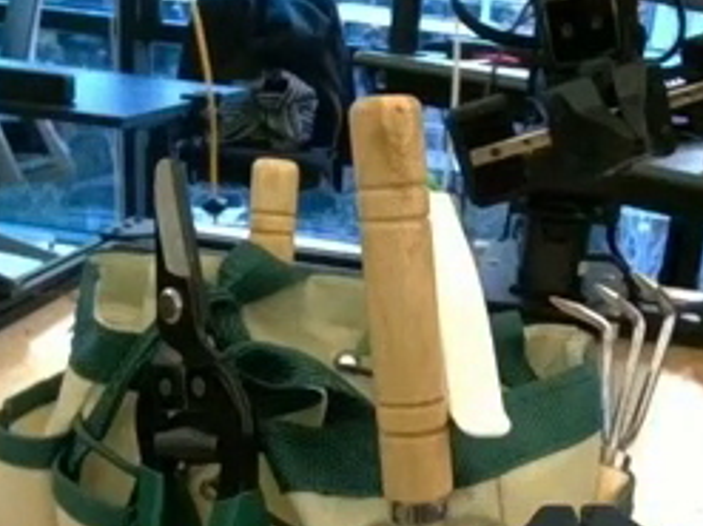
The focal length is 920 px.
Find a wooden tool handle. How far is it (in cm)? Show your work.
Location: (385, 117)
Edges: (383, 96), (421, 501)
Span in pixels = sqrt((421 - 383)**2 + (501 - 96)**2) = 407 px
True span ~ 8.4 cm
Distance from the camera = focal length * true span / span in pixels = 920 * 8.4 / 407 = 19.0 cm
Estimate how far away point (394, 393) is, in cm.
19.1
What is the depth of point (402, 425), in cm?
19.3
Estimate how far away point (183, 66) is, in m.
3.248
